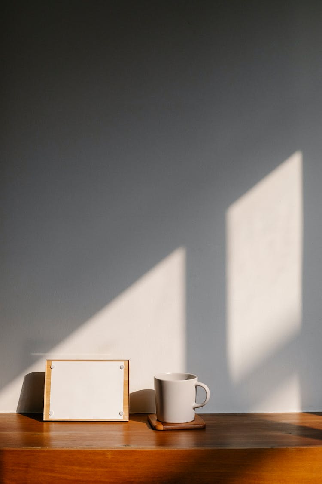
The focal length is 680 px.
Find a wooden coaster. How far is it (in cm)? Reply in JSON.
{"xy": [175, 426], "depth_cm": 126.0}
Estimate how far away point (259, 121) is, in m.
1.42
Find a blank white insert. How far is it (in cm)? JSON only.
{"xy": [86, 390], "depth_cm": 133.2}
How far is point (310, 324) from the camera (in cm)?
140.5
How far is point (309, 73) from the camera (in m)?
1.43
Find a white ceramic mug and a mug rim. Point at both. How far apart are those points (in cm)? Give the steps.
White ceramic mug: pixel (177, 397), depth ≈ 127.5 cm
Mug rim: pixel (178, 373), depth ≈ 135.1 cm
Difference in the image plane ≈ 3.0 cm
Depth difference = 135.1 − 127.5 = 7.6 cm
Total distance = √(difference in the image plane² + depth difference²) = √(3.0² + 7.6²) = 8.2 cm
